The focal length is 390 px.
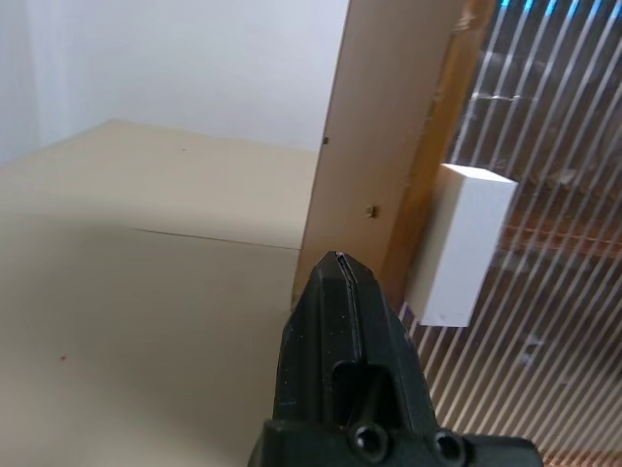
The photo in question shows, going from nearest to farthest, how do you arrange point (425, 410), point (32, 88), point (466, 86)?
point (425, 410)
point (466, 86)
point (32, 88)

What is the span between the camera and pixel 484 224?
0.343 ft

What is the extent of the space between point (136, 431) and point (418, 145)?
18.2 cm

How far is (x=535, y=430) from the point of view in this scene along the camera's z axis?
17.9 centimetres

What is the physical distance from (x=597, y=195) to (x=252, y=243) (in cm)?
27.0

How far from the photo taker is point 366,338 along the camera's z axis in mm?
71

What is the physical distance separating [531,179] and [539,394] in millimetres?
105

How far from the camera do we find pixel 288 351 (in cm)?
7.5

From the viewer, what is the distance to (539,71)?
112 mm

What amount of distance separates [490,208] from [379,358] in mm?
59

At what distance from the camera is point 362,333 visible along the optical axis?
7.1cm

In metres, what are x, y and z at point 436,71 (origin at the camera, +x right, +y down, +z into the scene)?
(0.032, -0.042, 0.098)

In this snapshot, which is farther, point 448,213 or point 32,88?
point 32,88

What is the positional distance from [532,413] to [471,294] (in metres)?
0.105

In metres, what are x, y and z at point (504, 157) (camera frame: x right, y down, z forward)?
(0.062, -0.025, 0.121)

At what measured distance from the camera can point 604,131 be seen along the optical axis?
0.123m

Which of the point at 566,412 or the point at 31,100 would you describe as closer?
the point at 566,412

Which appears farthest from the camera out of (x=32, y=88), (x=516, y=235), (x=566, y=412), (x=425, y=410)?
(x=32, y=88)

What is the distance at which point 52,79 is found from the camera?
59.7cm

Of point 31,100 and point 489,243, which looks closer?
point 489,243

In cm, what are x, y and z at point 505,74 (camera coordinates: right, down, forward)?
(5.6, -4.6, 11.0)

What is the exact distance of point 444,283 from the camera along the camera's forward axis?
108 millimetres
